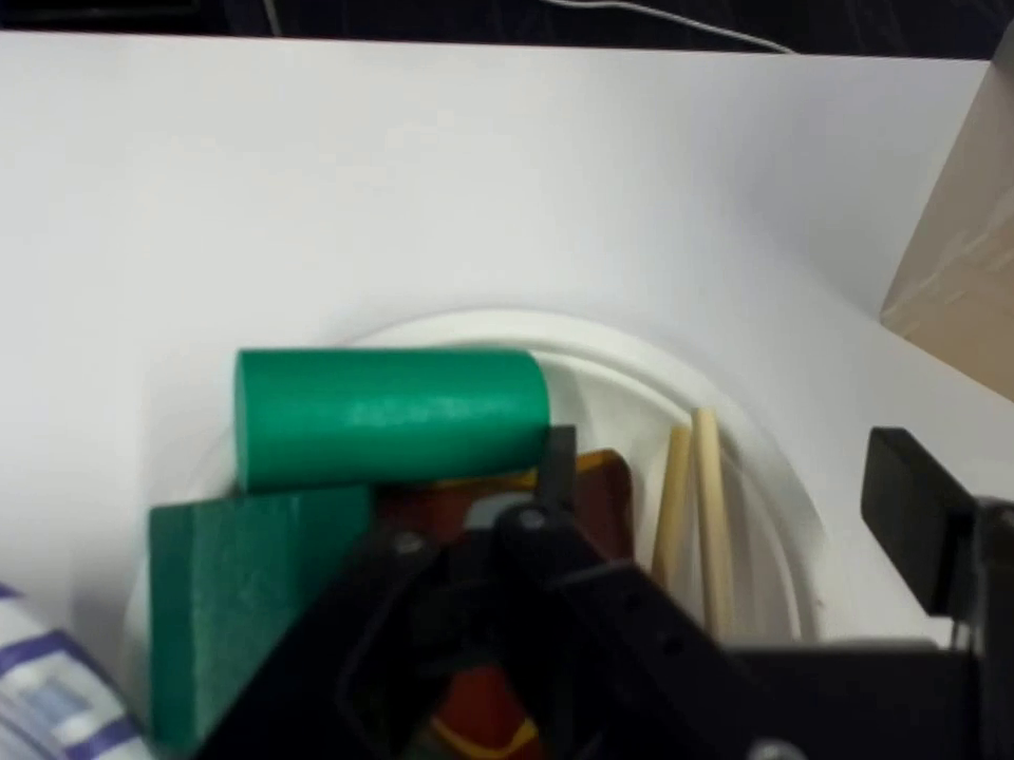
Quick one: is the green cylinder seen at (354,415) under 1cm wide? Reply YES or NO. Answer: NO.
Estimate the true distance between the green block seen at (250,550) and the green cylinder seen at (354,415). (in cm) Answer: 3.0cm.
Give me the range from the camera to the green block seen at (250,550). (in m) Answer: 0.136m.
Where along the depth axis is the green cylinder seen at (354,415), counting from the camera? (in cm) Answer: 14.9cm.
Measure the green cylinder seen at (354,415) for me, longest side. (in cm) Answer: 6.0cm.
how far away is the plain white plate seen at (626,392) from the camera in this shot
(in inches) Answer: 7.8in.
